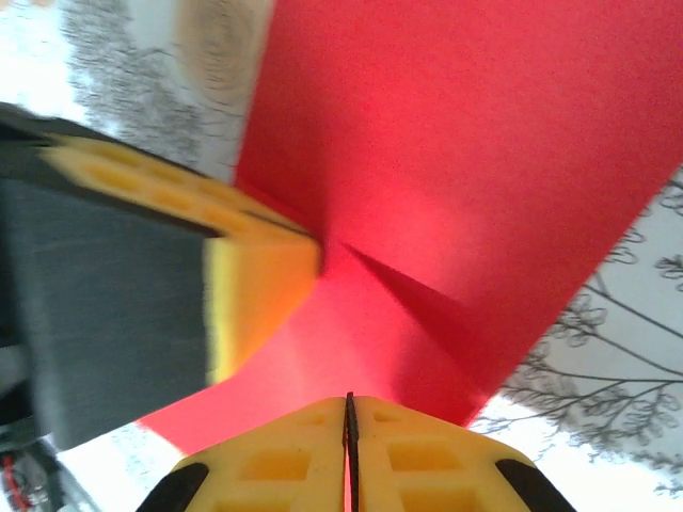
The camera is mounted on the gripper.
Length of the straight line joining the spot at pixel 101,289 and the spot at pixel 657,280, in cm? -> 10.0
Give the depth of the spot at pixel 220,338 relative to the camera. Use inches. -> 3.4
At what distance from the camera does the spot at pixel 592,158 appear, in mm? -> 75
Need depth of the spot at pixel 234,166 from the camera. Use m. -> 0.127
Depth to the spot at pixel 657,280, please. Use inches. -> 2.9
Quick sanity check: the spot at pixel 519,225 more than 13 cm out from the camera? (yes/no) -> No.
